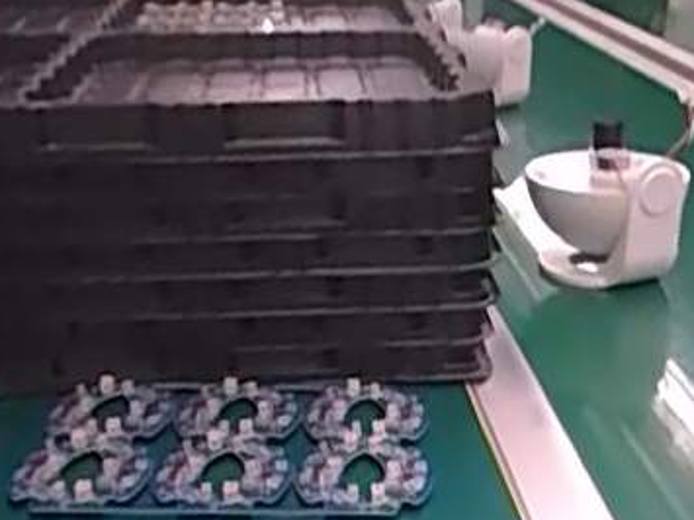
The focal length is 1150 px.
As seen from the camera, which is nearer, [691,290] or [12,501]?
[12,501]

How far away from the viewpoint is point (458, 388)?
690 millimetres

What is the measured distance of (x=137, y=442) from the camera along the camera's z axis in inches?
23.87

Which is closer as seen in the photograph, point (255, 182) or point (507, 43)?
point (255, 182)

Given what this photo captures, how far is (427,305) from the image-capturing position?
67.6 cm

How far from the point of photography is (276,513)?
54.9 cm

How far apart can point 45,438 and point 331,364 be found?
0.172 metres

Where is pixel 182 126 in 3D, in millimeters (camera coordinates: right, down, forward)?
(-89, -73, 640)

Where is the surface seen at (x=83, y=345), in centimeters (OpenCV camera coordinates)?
(-15.2, 4.9, 66.9)

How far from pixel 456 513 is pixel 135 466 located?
164mm

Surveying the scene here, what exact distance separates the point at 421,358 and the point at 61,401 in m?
0.208

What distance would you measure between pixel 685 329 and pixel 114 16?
80.7 cm

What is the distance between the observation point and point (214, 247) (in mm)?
652

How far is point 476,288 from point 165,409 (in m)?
0.195

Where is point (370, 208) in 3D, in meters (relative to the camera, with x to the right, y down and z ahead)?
(0.013, -0.029, 0.657)

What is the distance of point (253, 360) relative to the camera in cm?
67.6

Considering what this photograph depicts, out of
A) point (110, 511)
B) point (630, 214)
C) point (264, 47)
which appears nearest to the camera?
point (110, 511)

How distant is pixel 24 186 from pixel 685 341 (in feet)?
3.256

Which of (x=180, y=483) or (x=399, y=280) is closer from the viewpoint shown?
(x=180, y=483)

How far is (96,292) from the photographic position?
2.157ft

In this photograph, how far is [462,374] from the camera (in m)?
0.692

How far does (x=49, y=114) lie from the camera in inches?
25.31

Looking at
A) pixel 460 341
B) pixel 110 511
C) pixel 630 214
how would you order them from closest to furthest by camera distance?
pixel 110 511 < pixel 460 341 < pixel 630 214
